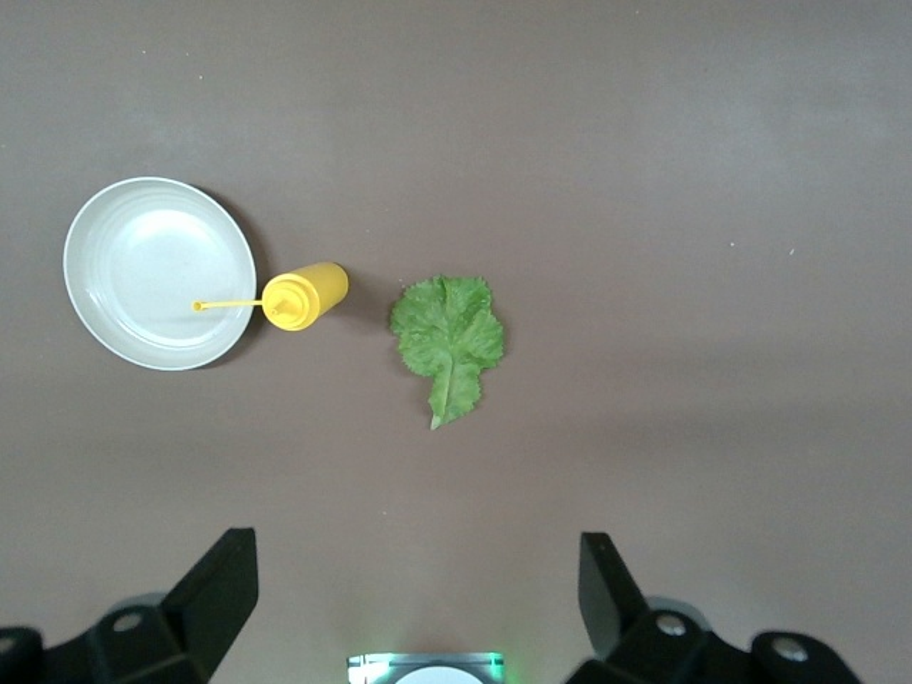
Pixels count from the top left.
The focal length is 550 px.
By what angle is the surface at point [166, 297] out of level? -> approximately 2 degrees
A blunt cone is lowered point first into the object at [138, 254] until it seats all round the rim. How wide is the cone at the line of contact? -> approximately 183 mm
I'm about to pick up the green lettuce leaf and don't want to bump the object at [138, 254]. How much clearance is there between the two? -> approximately 144 mm
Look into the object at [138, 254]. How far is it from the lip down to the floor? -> approximately 19 mm
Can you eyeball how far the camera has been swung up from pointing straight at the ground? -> approximately 12 degrees
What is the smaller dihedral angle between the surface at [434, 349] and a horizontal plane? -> approximately 8 degrees
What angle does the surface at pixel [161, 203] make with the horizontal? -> approximately 20 degrees
